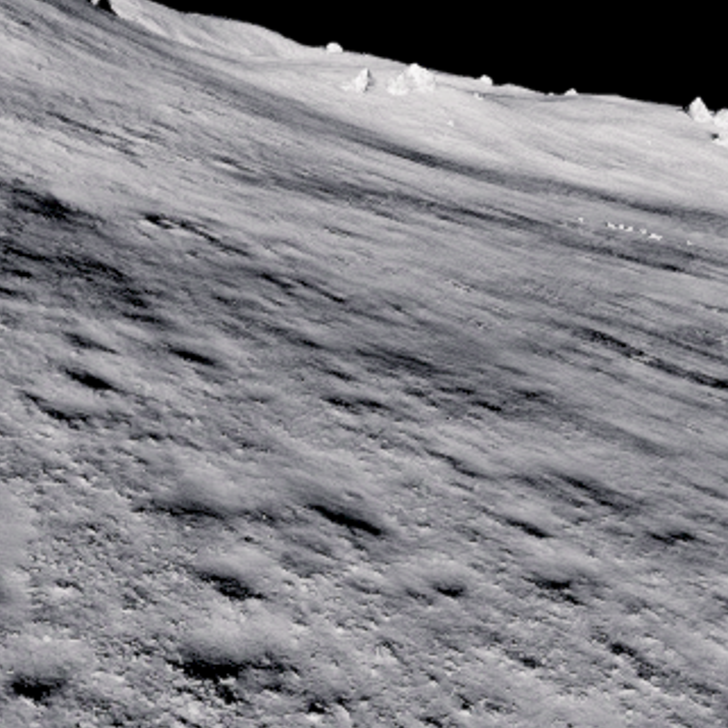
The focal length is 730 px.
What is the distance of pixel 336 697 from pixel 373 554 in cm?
209

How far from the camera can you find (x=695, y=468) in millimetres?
12342

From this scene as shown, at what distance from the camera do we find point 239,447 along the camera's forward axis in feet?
28.8

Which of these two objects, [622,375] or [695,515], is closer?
[695,515]

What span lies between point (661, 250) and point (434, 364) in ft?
84.7

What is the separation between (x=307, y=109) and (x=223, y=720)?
213 feet

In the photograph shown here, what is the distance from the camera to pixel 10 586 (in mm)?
5545

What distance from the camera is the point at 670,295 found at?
2590 cm

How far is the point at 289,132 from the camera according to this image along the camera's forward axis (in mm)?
41334

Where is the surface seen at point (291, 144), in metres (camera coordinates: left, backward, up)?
(3.87, -37.55, 10.90)

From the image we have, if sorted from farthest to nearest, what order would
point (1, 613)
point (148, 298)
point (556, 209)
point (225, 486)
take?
point (556, 209) → point (148, 298) → point (225, 486) → point (1, 613)

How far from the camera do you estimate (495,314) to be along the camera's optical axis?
18013 millimetres

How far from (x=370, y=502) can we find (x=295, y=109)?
187 feet

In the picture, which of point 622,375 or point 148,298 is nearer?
point 148,298

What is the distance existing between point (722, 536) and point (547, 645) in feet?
14.6

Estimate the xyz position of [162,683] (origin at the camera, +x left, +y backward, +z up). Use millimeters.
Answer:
(1531, -5139, -2427)

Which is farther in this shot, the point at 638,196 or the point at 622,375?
the point at 638,196

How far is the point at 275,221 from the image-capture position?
21.3 m

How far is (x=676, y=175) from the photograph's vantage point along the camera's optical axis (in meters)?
85.0

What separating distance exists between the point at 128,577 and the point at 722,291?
28148 millimetres

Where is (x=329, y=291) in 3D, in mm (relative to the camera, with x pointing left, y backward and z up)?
(830, -16169, 1537)

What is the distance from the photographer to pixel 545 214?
38.5 meters

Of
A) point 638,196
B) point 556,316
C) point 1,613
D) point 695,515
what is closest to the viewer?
point 1,613
